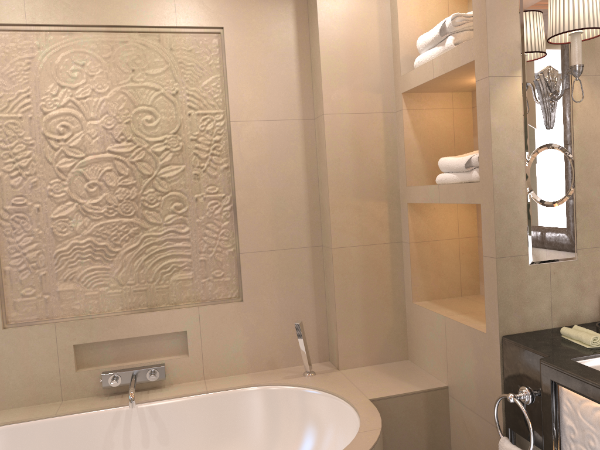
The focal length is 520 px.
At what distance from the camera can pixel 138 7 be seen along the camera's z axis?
2373 millimetres

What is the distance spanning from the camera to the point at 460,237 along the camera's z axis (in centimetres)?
259

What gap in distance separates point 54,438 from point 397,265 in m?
1.72

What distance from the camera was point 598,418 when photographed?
1430 mm

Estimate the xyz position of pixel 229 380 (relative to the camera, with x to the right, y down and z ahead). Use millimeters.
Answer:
(-339, 747, 2496)

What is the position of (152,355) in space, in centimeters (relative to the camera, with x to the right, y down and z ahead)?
(-71, 63, 250)

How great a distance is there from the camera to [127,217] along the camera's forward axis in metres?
2.43

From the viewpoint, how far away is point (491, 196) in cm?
185

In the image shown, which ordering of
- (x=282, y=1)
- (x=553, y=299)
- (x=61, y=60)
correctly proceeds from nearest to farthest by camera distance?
(x=553, y=299) < (x=61, y=60) < (x=282, y=1)

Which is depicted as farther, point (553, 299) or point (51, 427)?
point (51, 427)

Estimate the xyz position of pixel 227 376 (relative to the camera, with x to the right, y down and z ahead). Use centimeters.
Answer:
(-36, 74, 255)

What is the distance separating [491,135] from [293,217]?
3.55 feet

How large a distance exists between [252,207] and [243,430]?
1035mm

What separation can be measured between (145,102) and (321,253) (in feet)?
3.67

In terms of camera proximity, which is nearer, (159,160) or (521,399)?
(521,399)

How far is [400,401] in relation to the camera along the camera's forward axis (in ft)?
7.23

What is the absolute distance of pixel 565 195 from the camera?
1.91m

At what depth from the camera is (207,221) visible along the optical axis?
8.27ft

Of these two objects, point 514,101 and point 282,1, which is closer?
point 514,101

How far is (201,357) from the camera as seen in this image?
8.26 feet

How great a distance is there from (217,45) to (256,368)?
1.59 meters

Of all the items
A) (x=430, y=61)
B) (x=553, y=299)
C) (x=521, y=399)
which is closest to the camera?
(x=521, y=399)

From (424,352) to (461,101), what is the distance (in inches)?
48.5
